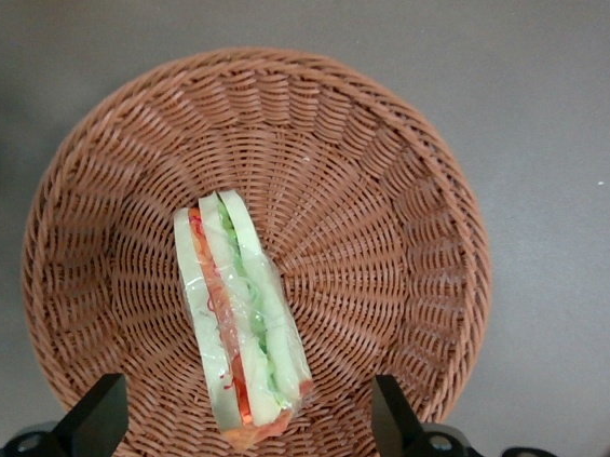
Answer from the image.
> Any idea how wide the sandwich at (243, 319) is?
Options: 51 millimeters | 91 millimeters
51 millimeters
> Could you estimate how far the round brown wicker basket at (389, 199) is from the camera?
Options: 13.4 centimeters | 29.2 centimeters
29.2 centimeters
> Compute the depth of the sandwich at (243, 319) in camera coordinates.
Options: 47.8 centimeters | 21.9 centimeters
21.9 centimeters
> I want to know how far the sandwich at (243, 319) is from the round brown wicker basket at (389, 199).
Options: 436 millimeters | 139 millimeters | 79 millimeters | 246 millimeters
139 millimeters
